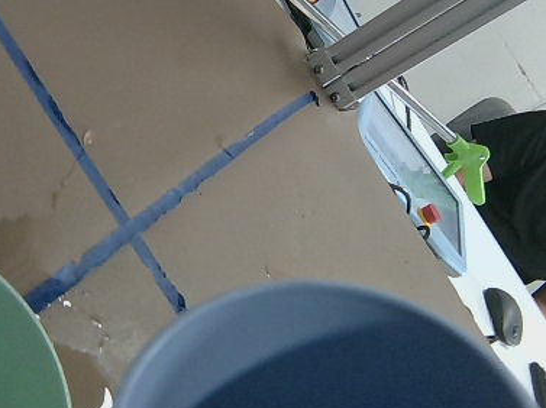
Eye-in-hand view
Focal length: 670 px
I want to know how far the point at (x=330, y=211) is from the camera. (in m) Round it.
0.56 m
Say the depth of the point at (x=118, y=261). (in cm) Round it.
33 cm
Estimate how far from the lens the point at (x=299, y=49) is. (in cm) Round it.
68 cm
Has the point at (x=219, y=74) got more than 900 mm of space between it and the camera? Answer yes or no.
no
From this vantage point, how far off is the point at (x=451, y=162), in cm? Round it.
117 cm
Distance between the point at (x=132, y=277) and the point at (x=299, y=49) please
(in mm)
402 mm
